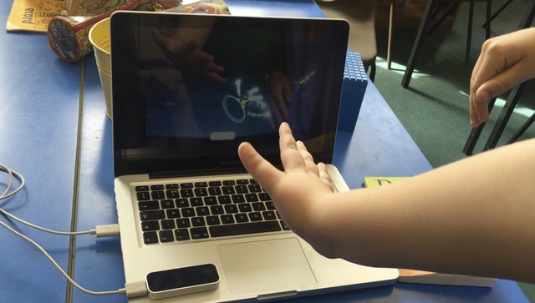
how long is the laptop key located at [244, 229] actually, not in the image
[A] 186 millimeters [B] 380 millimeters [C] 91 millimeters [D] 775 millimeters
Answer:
[C]
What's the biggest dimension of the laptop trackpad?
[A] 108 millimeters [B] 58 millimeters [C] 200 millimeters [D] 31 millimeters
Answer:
[A]
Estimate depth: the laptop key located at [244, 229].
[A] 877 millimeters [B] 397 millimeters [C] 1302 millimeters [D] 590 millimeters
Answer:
[A]
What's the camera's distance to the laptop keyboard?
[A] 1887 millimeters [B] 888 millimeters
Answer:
[B]
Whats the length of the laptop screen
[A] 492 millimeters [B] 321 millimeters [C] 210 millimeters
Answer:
[B]
